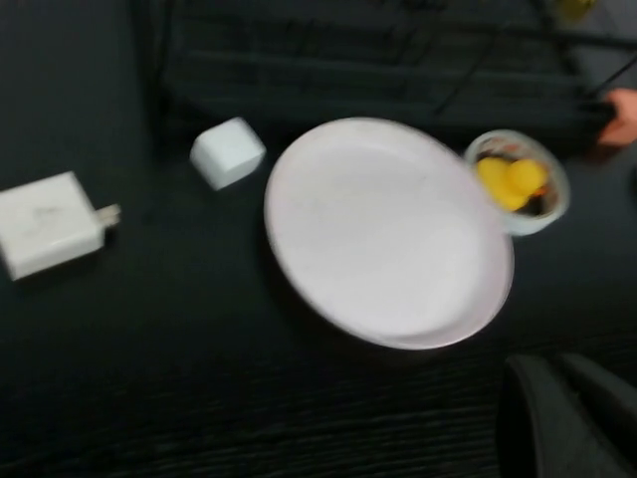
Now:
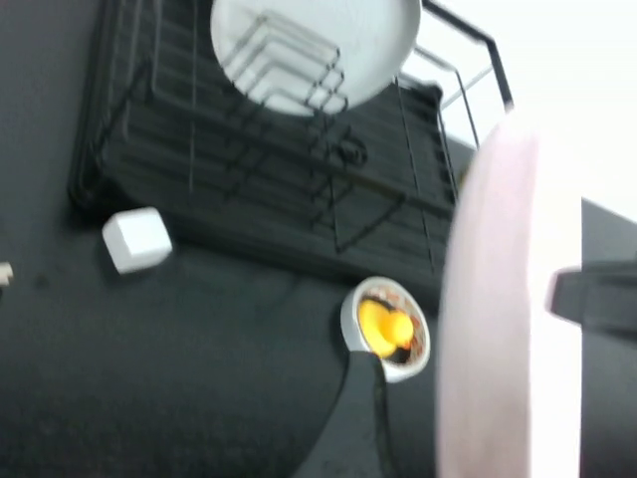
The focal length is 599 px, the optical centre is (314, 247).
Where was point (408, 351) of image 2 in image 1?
[540, 199]
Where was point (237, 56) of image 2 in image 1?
out of view
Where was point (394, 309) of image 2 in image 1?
[515, 160]
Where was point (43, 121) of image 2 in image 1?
[102, 62]
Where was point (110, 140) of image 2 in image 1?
[171, 60]
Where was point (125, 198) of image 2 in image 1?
[203, 116]
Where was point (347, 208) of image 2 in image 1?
[436, 66]
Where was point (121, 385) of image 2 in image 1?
[252, 300]
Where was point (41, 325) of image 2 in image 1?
[160, 259]
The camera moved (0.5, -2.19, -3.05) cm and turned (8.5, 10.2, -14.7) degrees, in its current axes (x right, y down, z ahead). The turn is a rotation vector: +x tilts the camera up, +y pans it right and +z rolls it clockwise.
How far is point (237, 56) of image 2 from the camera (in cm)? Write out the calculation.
In image 1: out of view, so can't triangulate
Depth: about 56.8 cm
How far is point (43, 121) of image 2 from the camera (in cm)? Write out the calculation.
In image 1: (102, 62)
Lens distortion: small
Without the rotation = (102, 62) rotated by (-8.5, -10.2, 14.7) degrees = (32, 83)
Parallax in y = 83 - 121 = -38 px
Pixels from centre = 83 - 247 = -164 px
Depth = (focal length * move down - pixels from centre * move ahead) / parallax = (599 * (-2.19) - (-164) * (-3.05)) / (-38) = (-1311.81 - 500.2) / (-38) = -1812.01 / (-38) = 47.7 cm
